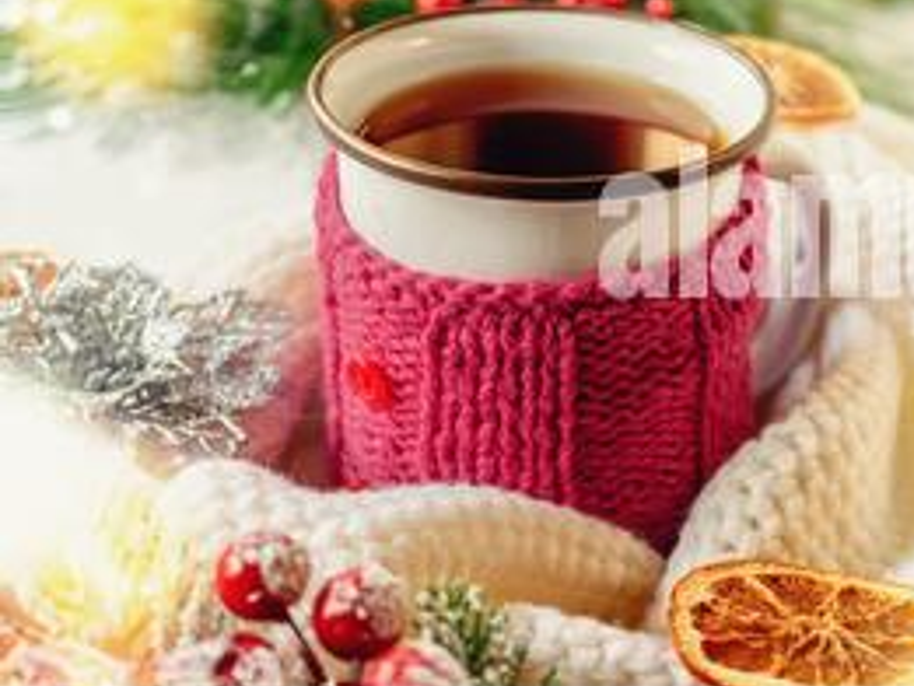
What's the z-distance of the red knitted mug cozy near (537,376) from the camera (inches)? 23.3 inches.
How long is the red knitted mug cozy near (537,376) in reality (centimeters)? 7.9 centimeters.
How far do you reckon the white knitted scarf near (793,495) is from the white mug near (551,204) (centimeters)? 7.4 centimeters.
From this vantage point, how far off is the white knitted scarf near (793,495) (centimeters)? 60.8 centimeters.
